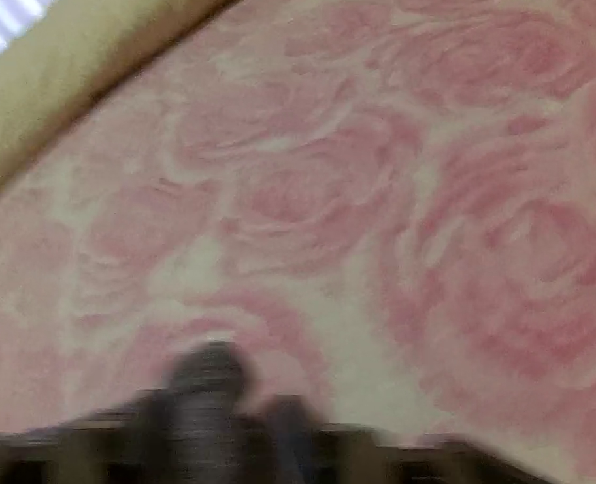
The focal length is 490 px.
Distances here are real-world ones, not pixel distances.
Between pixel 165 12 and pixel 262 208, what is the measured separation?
1.221 feet

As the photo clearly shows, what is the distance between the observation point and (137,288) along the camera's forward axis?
291 millimetres

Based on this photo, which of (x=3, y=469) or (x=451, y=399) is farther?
(x=451, y=399)

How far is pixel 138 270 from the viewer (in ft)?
0.99

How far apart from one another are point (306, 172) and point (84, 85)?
38.1 centimetres

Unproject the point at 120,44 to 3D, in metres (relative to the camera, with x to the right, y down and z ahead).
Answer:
(-0.203, -0.242, 0.517)

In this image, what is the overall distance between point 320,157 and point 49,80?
420 mm

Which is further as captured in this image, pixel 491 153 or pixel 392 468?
pixel 491 153

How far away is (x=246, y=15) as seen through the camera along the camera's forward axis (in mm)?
508

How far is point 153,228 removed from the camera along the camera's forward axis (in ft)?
1.06

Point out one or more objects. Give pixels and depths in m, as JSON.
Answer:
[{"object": "duvet", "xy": [68, 53], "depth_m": 0.521}]

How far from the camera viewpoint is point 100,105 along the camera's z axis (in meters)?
0.55

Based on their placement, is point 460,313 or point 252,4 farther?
point 252,4

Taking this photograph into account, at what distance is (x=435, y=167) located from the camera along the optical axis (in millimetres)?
239

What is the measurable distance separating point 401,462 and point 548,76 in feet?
0.81

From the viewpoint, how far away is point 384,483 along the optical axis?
2.83 inches

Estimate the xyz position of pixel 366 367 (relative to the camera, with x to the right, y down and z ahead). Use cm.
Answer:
(2.8, 5.0, 18.9)

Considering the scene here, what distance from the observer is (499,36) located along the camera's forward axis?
282mm
